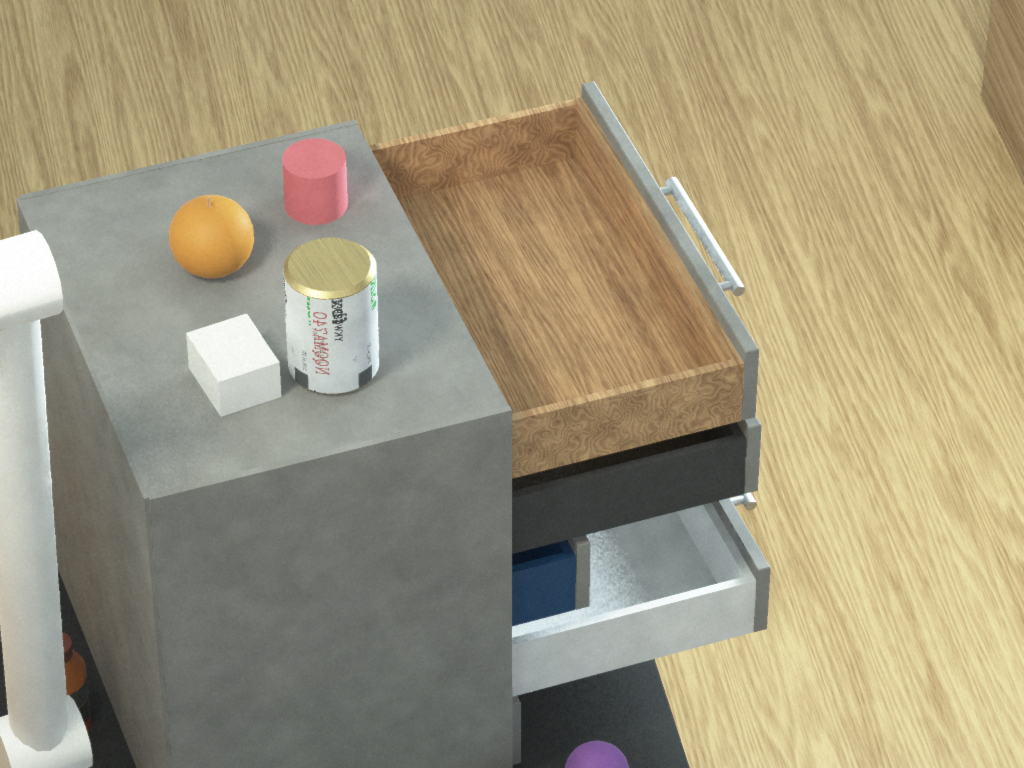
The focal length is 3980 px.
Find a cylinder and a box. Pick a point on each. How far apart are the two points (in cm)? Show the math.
Cylinder: pixel (315, 181), depth ≈ 333.5 cm
Box: pixel (233, 365), depth ≈ 317.7 cm
Gap across the image ≈ 16.5 cm
Depth gap = 333.5 - 317.7 = 15.8 cm
Straight-line distance = √(gap across the image² + depth gap²) = √(16.5² + 15.8²) = 22.8 cm
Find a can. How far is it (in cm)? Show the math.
Location: (331, 315)
Edges: (328, 238), (333, 394)
Span in pixels = √((333 - 328)² + (394 - 238)²) = 156 px
Actual span ≈ 12.6 cm
Distance from the camera = focal length · actual span / span in pixels = 3980 · 12.6 / 156 = 321.5 cm
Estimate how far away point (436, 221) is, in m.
3.501
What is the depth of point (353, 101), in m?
5.275
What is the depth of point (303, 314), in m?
3.155
